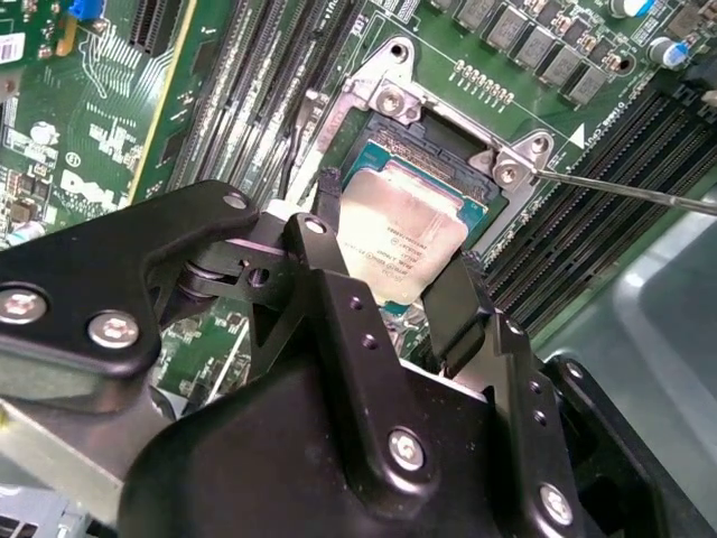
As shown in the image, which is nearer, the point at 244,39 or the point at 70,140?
the point at 244,39

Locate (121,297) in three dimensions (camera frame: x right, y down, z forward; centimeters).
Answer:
(-3.5, 0.5, 6.7)

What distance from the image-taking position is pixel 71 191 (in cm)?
16.5

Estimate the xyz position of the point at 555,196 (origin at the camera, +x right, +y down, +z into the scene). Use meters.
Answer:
(0.071, -0.025, 0.158)

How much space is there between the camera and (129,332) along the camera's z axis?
6.2 centimetres

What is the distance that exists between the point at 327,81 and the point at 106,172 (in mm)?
88

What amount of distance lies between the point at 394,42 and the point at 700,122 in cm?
10.0

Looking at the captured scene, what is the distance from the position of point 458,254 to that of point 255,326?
0.075 meters

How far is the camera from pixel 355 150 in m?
0.148

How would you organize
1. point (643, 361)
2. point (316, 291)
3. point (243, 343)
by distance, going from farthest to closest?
1. point (243, 343)
2. point (643, 361)
3. point (316, 291)

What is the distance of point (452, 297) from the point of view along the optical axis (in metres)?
0.141

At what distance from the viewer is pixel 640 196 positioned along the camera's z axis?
11.0 centimetres

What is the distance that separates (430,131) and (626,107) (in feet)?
0.206

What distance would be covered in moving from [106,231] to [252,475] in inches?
1.95

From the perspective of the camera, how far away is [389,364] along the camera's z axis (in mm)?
75

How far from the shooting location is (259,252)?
0.332 ft

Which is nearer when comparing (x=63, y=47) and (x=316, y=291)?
(x=316, y=291)

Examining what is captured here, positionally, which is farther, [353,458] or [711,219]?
[711,219]

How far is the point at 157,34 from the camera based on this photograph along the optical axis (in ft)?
0.414

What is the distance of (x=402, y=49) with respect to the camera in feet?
0.447

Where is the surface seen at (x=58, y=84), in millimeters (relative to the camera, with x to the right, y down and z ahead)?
(-98, -60, 144)

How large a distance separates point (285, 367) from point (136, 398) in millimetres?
23

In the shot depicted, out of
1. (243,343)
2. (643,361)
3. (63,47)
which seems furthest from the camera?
(243,343)
